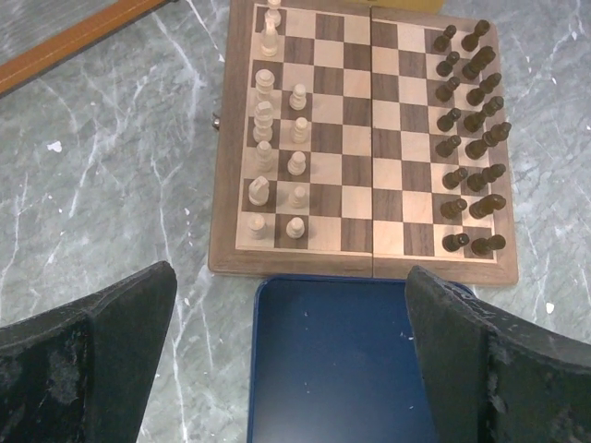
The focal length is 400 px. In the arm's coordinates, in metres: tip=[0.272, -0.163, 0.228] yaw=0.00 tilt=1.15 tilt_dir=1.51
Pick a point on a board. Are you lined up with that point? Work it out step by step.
Board: at (356, 53)
Spot straight below the gripper: (265, 305)
Offset right in the image ≈ 0.083 m
Offset up in the image ≈ 0.251 m
Image right, in the arm's axes = (cos(yaw), sin(yaw)) = (cos(0.00), sin(0.00)) = (1.000, 0.000)
Image up, in the arm's axes = (-sin(yaw), cos(yaw)) = (0.000, 1.000)
Move = offset right * image right + offset up * image up = 0.083 * (1.000, 0.000) + 0.251 * (0.000, 1.000) = (0.083, 0.251) m
Goal = tip + move = (0.272, -0.163) + (0.083, 0.251) = (0.355, 0.088) m
Length of the move = sqrt(0.083^2 + 0.251^2) = 0.264 m
Lined up (within 0.02 m)? 0.264 >= 0.02, so no
